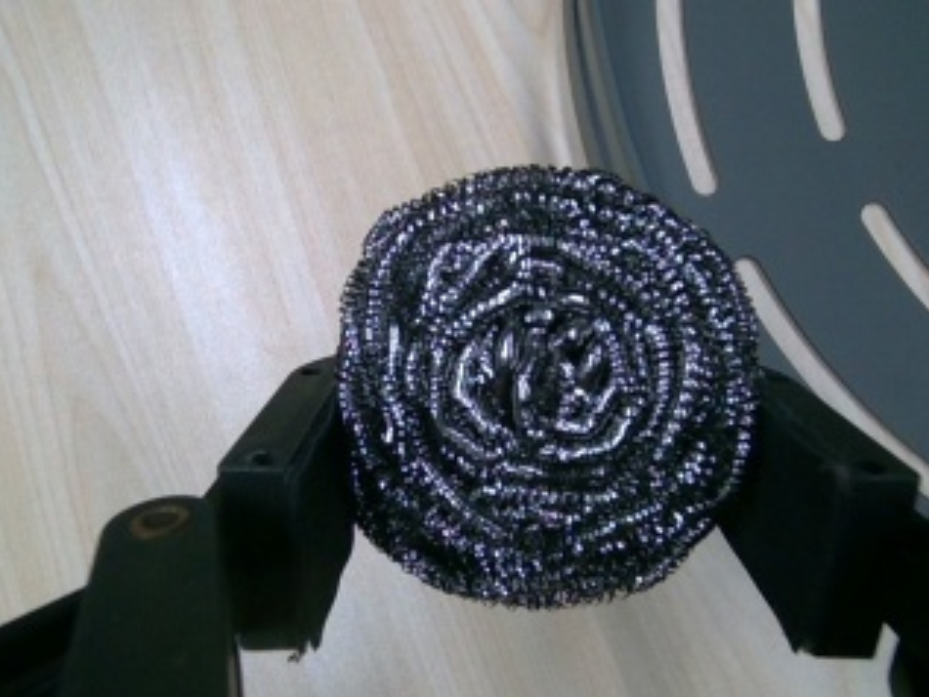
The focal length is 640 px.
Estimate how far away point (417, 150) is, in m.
0.189
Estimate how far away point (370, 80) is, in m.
0.190
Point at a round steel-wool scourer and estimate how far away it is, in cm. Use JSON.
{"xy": [546, 352], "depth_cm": 6.9}
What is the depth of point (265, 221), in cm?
19.0
